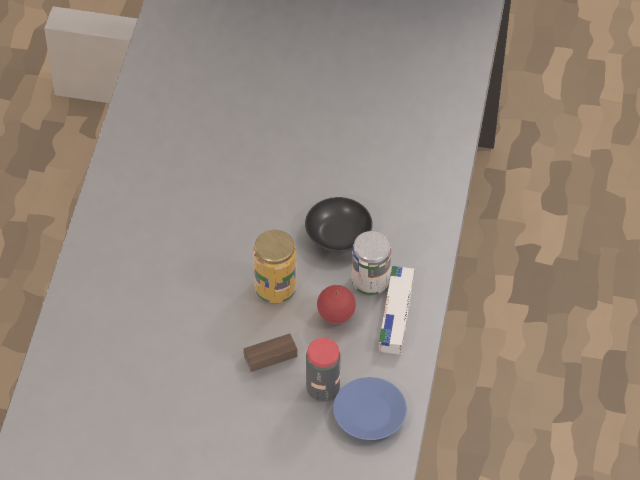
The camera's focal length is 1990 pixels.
[request] Compute the depth of the block seen at 270,352 in camera coordinates.
[a] 8.6 metres
[b] 4.1 metres
[c] 6.0 metres
[d] 12.5 metres
[reply] [b] 4.1 metres
[request] What's the camera depth reading for the plate seen at 370,408?
[a] 8.8 metres
[b] 4.1 metres
[c] 6.0 metres
[d] 13.0 metres
[reply] [b] 4.1 metres
[request] Give me the range from the camera to the jar seen at 274,266.
[a] 4.1 metres
[b] 2.7 metres
[reply] [a] 4.1 metres
[request] I'd like the distance from the camera to the spot at 263,276.
[a] 14.3 metres
[b] 4.2 metres
[c] 7.7 metres
[reply] [b] 4.2 metres
